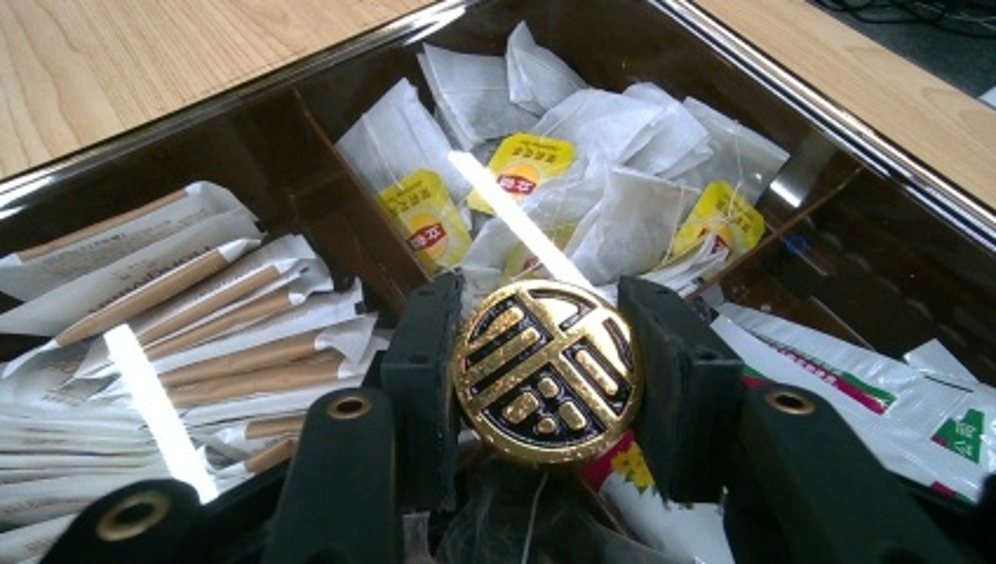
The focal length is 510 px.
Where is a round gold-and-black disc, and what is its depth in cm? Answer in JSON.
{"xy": [546, 365], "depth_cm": 8.4}
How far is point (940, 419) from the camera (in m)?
0.126
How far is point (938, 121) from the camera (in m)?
0.244
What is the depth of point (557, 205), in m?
0.145
